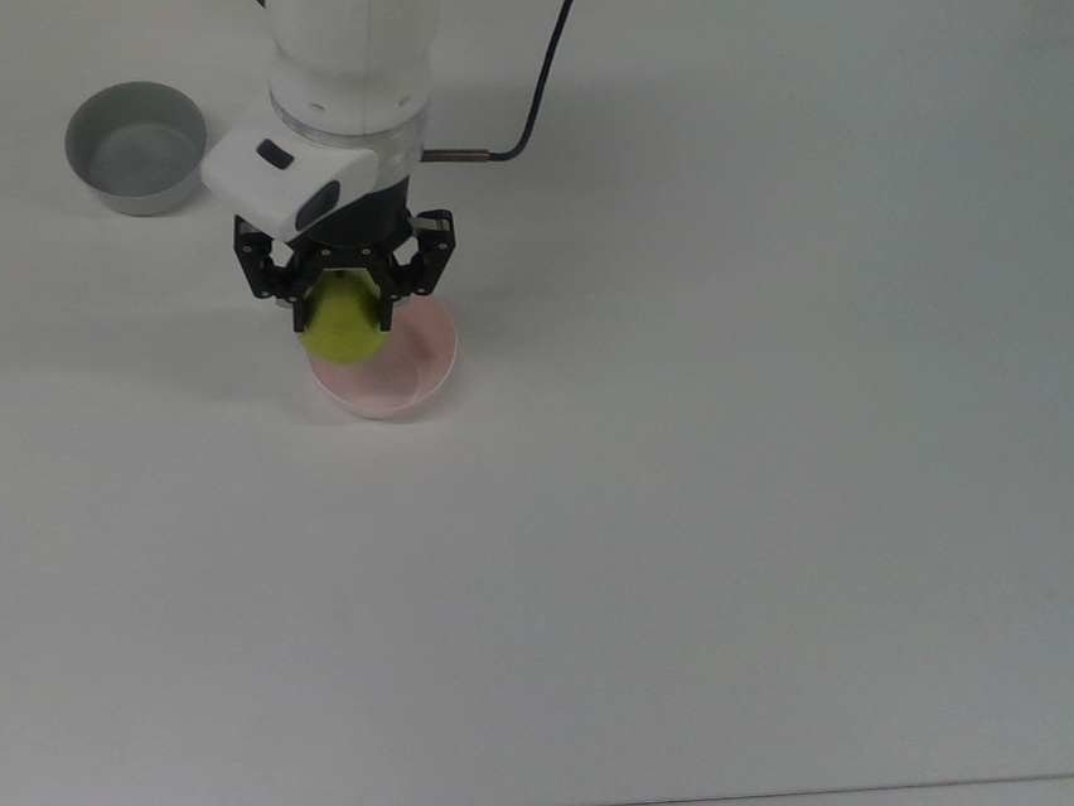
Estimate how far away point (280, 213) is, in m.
0.576
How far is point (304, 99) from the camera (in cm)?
56.7
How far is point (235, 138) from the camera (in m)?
0.594
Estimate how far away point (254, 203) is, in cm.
58.0
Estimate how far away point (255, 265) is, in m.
0.712
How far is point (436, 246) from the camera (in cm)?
70.7
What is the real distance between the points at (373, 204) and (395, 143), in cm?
5.4
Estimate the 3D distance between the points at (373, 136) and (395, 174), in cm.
4.0
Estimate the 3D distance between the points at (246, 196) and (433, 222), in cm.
16.5
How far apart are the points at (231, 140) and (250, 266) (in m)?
0.133
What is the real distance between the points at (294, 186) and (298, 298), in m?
0.173
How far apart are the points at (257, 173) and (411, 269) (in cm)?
18.9
